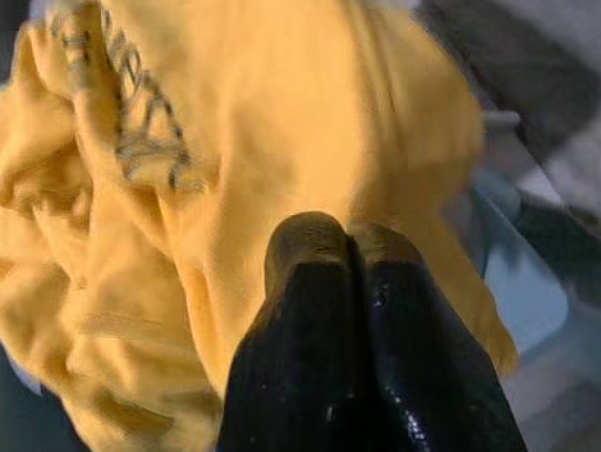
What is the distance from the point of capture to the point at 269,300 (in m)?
0.073

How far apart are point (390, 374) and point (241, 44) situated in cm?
15.0

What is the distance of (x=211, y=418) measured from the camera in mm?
270

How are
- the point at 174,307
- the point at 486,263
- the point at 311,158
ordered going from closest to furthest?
the point at 311,158
the point at 174,307
the point at 486,263

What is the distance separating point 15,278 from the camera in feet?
0.923

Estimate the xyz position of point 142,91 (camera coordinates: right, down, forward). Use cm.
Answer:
(-6.5, -5.5, 21.2)

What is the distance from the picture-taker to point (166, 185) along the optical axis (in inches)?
7.10

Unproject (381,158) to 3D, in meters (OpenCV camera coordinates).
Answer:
(0.022, -0.018, 0.138)

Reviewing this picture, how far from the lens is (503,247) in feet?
1.613

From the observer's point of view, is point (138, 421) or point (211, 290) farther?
point (138, 421)

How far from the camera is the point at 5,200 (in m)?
0.279

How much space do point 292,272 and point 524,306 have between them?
1.465 feet

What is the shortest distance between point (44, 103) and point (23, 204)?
2.35 inches

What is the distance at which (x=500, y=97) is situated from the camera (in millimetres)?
884

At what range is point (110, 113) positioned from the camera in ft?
0.703

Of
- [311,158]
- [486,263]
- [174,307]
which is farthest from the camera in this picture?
[486,263]

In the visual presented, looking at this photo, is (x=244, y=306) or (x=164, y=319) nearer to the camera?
(x=244, y=306)

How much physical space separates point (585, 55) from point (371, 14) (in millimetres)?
827

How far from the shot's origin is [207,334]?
174 mm

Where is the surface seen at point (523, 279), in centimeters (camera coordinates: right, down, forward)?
(20.4, 4.9, 47.0)

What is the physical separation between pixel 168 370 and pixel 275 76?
143mm

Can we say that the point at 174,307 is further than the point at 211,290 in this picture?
Yes

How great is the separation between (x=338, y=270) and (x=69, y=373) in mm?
220
